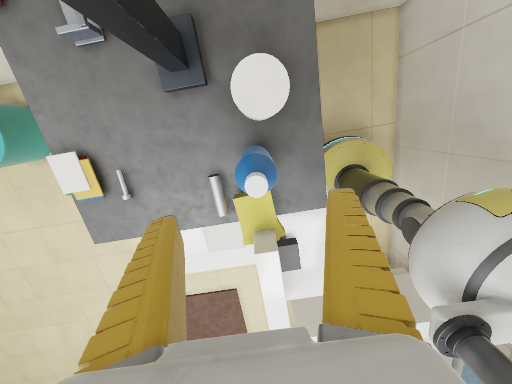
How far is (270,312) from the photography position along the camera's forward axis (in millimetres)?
454

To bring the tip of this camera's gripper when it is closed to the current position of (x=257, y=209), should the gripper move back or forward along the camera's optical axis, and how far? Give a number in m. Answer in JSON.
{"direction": "forward", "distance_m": 0.313}

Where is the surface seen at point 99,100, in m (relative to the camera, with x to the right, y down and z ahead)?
(-0.338, -0.198, 0.437)

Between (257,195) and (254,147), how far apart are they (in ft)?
0.569

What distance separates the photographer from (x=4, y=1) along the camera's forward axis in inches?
15.09

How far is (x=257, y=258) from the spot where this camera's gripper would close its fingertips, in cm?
26.9

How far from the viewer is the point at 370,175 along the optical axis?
2.968 feet

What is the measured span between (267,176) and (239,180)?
4.7cm

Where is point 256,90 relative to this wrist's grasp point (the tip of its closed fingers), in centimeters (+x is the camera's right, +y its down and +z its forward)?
(0.3, -19.3, 17.6)

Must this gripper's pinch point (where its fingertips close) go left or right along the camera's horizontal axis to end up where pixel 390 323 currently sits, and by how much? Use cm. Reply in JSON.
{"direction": "right", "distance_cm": 3.8}

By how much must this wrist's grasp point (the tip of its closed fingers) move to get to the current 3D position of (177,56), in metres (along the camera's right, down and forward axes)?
(-0.129, -0.247, 0.170)

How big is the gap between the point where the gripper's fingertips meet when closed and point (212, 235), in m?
0.781

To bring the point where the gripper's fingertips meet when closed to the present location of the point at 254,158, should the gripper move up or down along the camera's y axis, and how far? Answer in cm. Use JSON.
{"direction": "up", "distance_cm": 7.3}

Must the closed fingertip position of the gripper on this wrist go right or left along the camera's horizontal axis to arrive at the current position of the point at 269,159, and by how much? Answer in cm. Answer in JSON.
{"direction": "right", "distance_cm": 2.4}

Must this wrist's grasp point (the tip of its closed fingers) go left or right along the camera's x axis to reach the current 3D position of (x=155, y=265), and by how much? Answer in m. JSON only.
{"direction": "left", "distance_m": 0.046}

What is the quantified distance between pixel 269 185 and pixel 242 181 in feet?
0.143

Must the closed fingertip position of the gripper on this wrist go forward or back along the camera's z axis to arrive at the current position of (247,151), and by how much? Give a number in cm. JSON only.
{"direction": "forward", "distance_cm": 21.3}

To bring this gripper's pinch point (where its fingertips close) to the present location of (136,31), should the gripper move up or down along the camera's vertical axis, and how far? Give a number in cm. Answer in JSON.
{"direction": "up", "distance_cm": 21.1}

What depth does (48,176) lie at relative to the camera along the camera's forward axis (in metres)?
1.351

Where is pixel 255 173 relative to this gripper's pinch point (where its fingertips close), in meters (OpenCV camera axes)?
(0.002, -0.046, 0.109)
